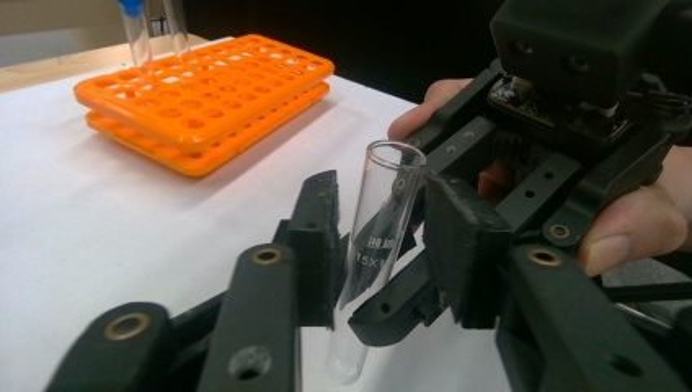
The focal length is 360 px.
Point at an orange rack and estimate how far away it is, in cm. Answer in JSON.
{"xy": [188, 110], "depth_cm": 28.1}
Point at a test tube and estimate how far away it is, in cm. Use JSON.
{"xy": [395, 162], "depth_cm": 9.6}
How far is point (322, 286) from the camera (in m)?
0.08
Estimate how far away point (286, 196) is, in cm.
29.7
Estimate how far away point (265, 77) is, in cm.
35.7
